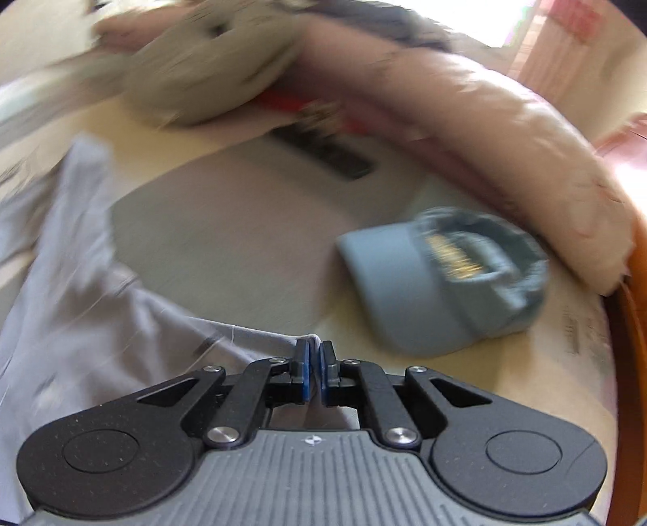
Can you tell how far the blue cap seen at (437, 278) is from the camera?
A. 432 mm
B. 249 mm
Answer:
B
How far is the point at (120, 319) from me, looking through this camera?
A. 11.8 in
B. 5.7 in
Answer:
B
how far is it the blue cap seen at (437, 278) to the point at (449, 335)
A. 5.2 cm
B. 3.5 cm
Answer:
A
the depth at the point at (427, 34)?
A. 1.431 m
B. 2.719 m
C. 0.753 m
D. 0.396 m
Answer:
D
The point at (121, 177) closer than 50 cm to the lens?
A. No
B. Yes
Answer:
B
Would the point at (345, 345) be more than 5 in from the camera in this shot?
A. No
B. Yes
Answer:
B
